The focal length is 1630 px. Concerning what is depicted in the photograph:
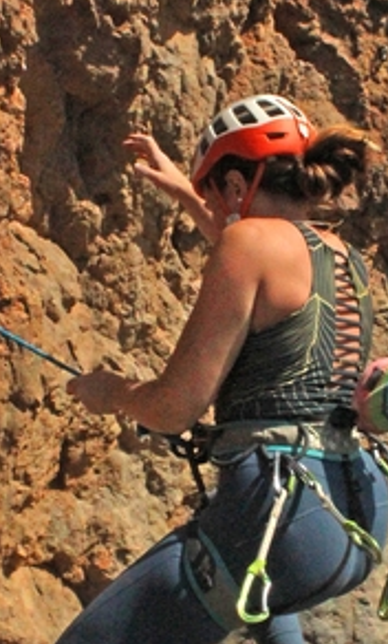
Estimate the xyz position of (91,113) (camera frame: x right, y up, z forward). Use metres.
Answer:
(-0.32, 0.65, 5.14)

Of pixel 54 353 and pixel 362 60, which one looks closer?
pixel 54 353

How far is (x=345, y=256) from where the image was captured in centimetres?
381

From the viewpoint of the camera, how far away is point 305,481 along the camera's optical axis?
11.8 feet

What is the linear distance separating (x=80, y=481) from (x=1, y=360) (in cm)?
62

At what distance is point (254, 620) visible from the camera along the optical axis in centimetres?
345

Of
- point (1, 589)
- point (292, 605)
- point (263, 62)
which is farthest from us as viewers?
point (263, 62)

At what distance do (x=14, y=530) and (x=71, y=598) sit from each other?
38cm

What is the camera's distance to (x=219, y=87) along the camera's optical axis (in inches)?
225

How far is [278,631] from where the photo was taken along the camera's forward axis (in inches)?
151

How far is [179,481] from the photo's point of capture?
5545mm

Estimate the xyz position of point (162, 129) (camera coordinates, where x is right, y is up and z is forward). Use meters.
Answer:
(-0.10, 0.63, 5.36)

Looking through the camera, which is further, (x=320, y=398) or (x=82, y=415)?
(x=82, y=415)

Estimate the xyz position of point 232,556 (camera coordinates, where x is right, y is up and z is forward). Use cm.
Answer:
(8, -51, 355)

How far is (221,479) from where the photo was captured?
3690mm

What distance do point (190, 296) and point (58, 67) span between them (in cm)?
108

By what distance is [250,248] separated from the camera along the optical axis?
355 centimetres

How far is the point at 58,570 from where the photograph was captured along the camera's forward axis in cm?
507

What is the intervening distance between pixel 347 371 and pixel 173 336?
1.85 m

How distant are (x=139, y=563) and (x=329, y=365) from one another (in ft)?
2.06

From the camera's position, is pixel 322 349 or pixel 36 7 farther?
pixel 36 7

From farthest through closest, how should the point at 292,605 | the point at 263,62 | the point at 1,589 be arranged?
the point at 263,62
the point at 1,589
the point at 292,605

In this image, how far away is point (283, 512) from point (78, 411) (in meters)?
1.62
